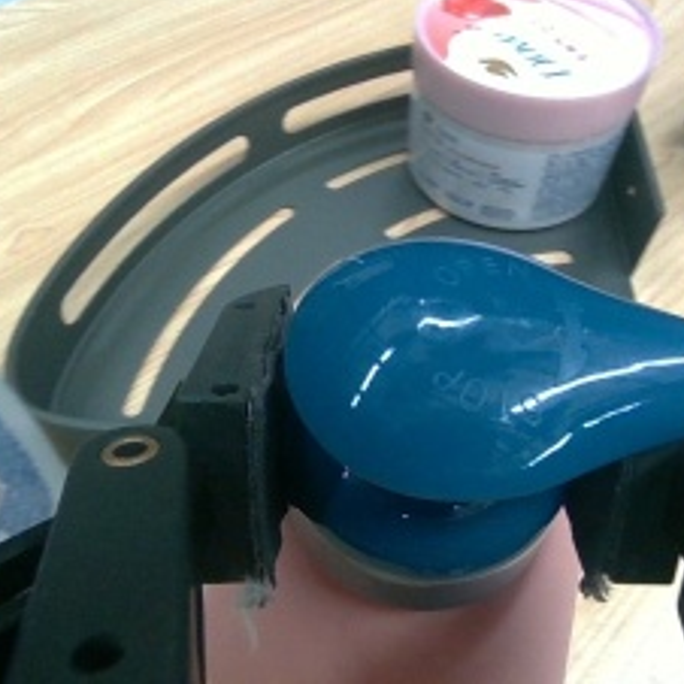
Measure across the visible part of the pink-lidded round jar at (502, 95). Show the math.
Actual size ~ 8.4 cm
Endpoints: (417, 92), (638, 101)
Size in pixels = sqrt((638 - 417)**2 + (101 - 92)**2) = 221 px
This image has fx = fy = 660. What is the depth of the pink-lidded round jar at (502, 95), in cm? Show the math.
Depth = focal length * actual size / size in pixels = 660 * 8.4 / 221 = 25.1 cm
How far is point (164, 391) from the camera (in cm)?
24.2
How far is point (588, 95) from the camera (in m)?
0.235
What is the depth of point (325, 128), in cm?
31.9
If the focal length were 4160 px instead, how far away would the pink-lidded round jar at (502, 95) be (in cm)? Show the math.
Depth = focal length * actual size / size in pixels = 4160 * 8.4 / 221 = 158.1 cm
